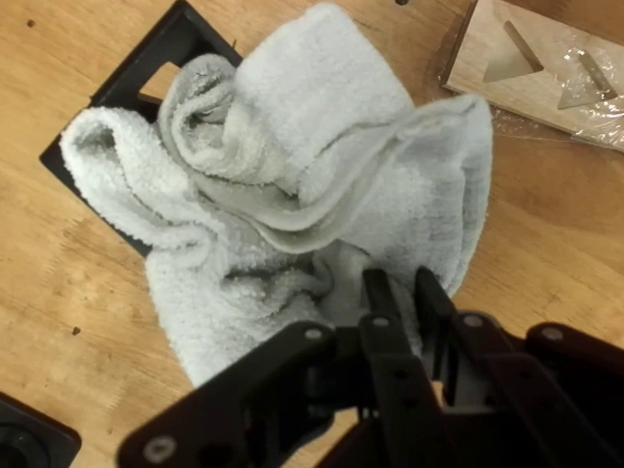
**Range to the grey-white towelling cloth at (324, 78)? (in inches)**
Roughly 6.1 in

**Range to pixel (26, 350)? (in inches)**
Roughly 13.0 in

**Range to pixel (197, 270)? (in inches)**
Roughly 6.3 in

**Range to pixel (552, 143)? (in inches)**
Roughly 12.0 in

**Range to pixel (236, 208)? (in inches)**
Roughly 6.2 in

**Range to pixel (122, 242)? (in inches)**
Roughly 12.5 in

